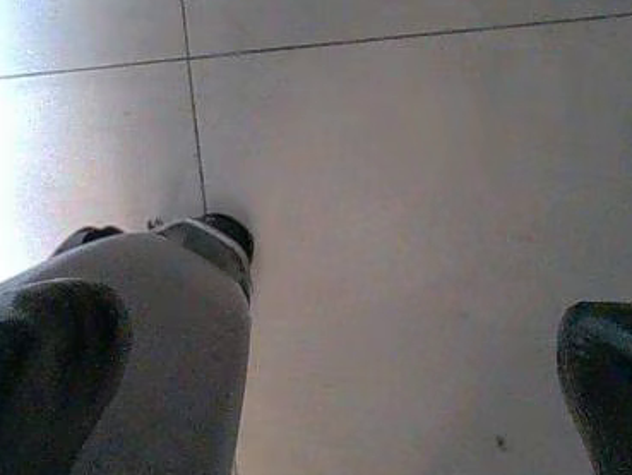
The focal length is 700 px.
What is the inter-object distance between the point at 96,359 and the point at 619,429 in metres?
0.067

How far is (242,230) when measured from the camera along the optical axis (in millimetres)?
592

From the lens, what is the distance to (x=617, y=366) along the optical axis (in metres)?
0.084

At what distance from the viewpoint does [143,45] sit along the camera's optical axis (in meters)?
0.578

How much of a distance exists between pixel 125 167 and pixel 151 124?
1.66 inches

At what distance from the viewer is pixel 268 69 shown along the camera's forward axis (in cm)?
58.6

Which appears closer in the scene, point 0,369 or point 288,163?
point 0,369

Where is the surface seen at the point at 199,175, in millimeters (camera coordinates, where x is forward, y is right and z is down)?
(590, -99, -52)

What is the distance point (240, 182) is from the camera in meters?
0.593

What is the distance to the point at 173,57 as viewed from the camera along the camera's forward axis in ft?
1.906

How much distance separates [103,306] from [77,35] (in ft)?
1.762

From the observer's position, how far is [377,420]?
62.4 cm

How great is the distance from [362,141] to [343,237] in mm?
83

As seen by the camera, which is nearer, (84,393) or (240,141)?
(84,393)

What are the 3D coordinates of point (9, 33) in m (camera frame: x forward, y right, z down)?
(0.570, -0.255, -0.169)

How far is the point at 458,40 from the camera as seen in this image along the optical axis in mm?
596

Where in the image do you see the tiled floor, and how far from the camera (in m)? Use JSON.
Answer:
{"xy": [458, 115], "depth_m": 0.600}

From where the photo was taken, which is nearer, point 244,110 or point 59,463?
point 59,463
